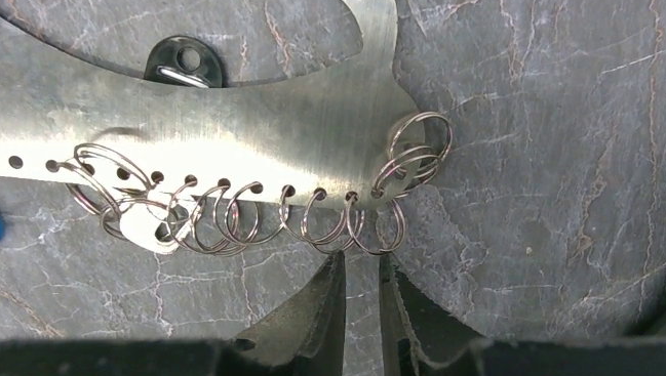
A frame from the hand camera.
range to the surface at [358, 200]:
0.150m
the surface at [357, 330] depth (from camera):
0.174m
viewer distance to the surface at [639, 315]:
0.178m
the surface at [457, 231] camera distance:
0.159m
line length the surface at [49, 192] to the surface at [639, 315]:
0.231m
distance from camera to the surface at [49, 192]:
0.148m
